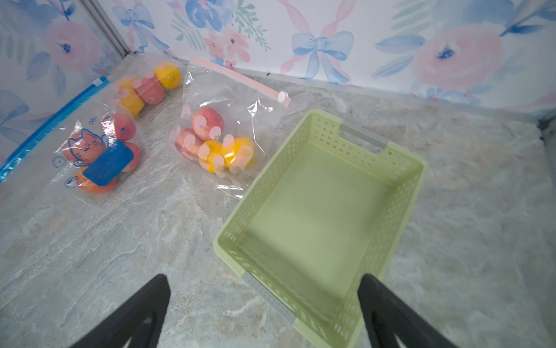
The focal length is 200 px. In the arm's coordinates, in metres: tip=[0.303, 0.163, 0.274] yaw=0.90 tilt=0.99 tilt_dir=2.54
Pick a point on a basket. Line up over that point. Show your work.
Basket: at (264, 187)
Where the gripper would land: (282, 291)
Offset right in the picture ≈ -0.026 m
Offset up in the picture ≈ 0.154 m
Picture right, in the arm's axes = (cos(yaw), sin(yaw)) = (cos(0.90), sin(0.90)) = (0.622, 0.783)
Picture up, in the arm's axes = (-sin(yaw), cos(yaw)) = (-0.783, 0.622)
Move = offset right · picture right + offset up · picture up = -0.026 · (0.622, 0.783) + 0.154 · (-0.783, 0.622) = (-0.137, 0.075) m
Target = tip + move = (0.303, 0.163) + (-0.137, 0.075) = (0.166, 0.238) m
Distance to move = √((-0.137)² + 0.075²) = 0.156 m
Lined up before the move (within 0.02 m)? 0.156 ≥ 0.02, so no
